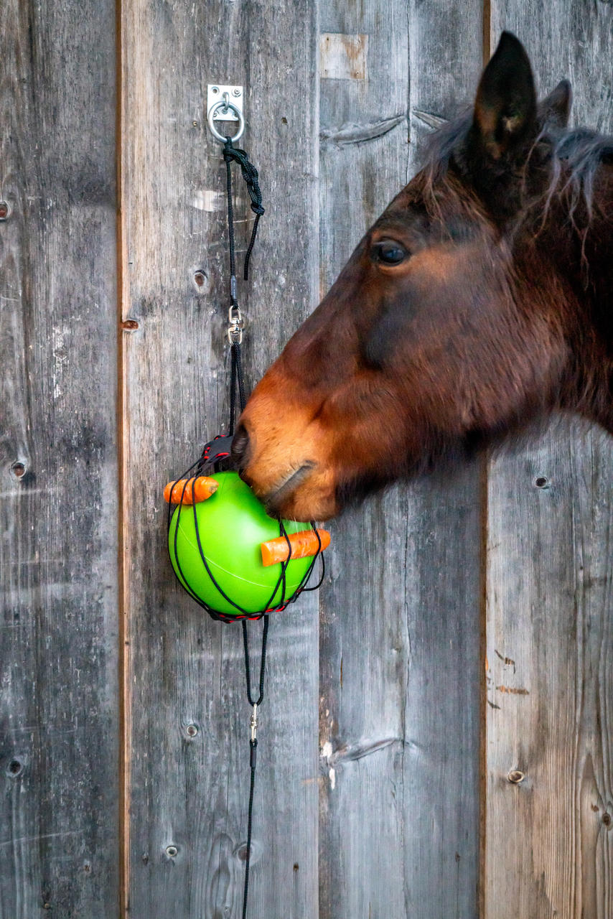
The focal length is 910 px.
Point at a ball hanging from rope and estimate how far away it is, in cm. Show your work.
Location: (236, 546)
Opposite edges: (164, 496), (298, 588)
Apparent size = √((298 - 164)² + (588 - 496)²) = 163 px
Real size ≈ 22.5 cm
Depth = focal length · real size / apparent size = 910 · 22.5 / 163 = 125.6 cm
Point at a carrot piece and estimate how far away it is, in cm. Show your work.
Location: (297, 544)
Opposite edges: (262, 555), (329, 535)
Apparent size = √((329 - 262)² + (555 - 535)²) = 70 px
Real size ≈ 9.6 cm
Depth = focal length · real size / apparent size = 910 · 9.6 / 70 = 124.8 cm
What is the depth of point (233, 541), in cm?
123.5
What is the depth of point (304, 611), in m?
1.540
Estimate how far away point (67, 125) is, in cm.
145.2
